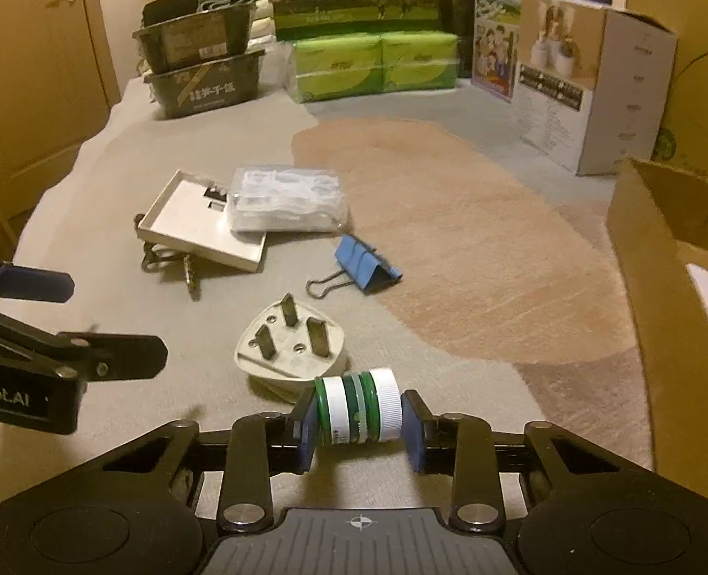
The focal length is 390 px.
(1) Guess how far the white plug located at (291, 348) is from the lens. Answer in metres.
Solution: about 0.185 meters
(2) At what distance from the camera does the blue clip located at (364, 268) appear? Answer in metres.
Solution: about 0.235 meters
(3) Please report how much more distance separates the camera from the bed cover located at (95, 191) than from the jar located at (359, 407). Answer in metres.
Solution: about 0.261 meters
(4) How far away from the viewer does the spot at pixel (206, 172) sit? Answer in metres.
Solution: about 0.387 meters
